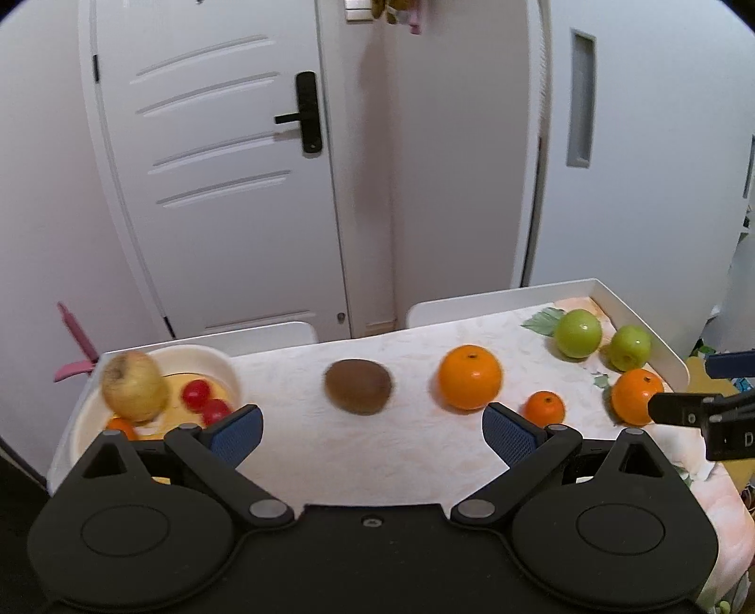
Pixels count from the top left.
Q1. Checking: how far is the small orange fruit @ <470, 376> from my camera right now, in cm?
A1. 29.0cm

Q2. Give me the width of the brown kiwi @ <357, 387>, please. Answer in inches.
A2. 2.4in

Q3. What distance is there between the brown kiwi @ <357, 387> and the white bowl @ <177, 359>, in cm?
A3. 21.1cm

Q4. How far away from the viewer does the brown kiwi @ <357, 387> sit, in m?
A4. 0.306m

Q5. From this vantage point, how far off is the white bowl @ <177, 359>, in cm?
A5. 34.9cm

